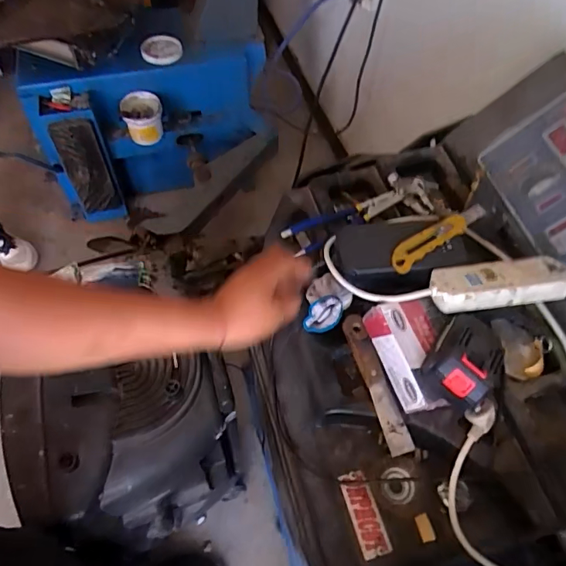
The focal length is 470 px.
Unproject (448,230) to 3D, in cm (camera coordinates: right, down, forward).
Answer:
(23.0, -7.3, 65.8)

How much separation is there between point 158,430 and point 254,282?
14.90 inches

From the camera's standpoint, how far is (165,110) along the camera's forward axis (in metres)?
1.525

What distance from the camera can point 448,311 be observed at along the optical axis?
1.990ft

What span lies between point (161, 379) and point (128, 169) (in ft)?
3.508

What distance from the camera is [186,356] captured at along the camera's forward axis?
2.658ft

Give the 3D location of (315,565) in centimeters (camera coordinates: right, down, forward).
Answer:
(4.5, 39.7, 66.4)

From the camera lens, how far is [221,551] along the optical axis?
1.218m

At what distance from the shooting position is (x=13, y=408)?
731mm

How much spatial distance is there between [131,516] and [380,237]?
0.649 meters

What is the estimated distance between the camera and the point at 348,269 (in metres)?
0.642

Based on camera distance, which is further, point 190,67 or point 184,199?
point 184,199

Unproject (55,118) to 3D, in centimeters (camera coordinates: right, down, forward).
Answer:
(-66.4, -47.9, 137.8)

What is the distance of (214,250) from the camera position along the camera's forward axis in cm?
163.1

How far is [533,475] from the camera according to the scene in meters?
0.563

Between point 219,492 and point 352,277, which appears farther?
point 219,492

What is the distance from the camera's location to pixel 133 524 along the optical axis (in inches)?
34.31

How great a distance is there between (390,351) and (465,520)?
0.236m

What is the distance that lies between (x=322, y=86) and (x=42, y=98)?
887mm

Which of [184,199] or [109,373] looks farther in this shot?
[184,199]

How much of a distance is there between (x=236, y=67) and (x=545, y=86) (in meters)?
1.128

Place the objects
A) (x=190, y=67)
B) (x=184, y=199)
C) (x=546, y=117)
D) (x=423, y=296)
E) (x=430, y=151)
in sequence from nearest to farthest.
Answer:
(x=423, y=296) < (x=546, y=117) < (x=430, y=151) < (x=190, y=67) < (x=184, y=199)

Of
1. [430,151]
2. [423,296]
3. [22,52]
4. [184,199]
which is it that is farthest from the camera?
[184,199]
